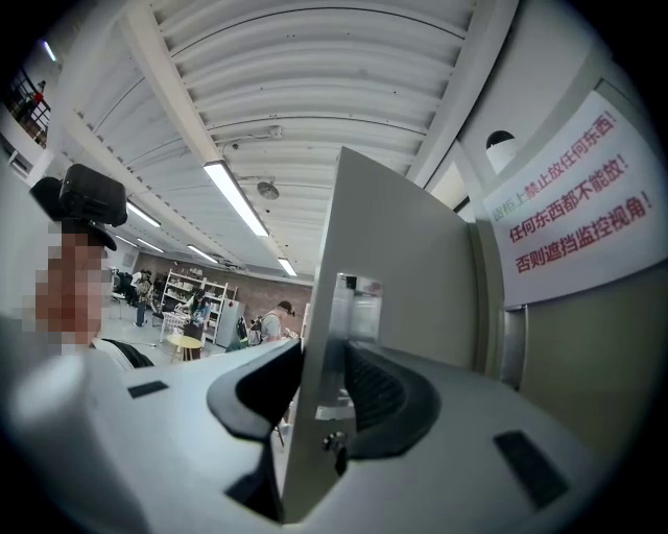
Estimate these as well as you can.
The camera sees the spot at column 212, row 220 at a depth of 8 feet.
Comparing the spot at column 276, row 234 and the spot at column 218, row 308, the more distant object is the spot at column 218, row 308.
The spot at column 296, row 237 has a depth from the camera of 9 feet.
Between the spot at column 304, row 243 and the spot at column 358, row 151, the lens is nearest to the spot at column 358, row 151.
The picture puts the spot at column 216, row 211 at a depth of 7 feet.
